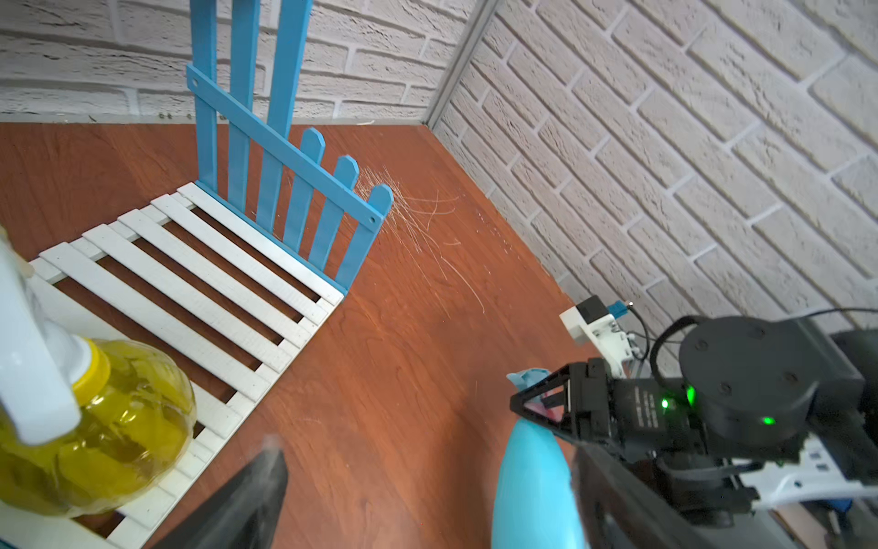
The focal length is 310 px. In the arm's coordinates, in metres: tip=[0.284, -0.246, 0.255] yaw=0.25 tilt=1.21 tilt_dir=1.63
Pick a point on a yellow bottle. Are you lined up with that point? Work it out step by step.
Yellow bottle: pixel (99, 401)
Where the gripper would land if lowered straight down: (302, 521)
Gap right in the image ≈ -0.123 m
Gap up in the image ≈ 0.031 m
Image right, in the arm's axes = (cos(yaw), sin(yaw)) = (cos(0.25), sin(0.25)) = (0.969, 0.247)
Image up, in the arm's axes = (-sin(yaw), cos(yaw)) = (-0.247, 0.969)
Move = gap right × image right + gap up × image up = -0.123 × (0.969, 0.247) + 0.031 × (-0.247, 0.969) = (-0.127, 0.000) m
New position = tip + move = (0.284, -0.246) + (-0.127, 0.000) = (0.157, -0.246) m
Length of the move = √((-0.127)² + 0.000²) = 0.127 m
Lined up (within 0.02 m)? 0.127 ≥ 0.02, so no
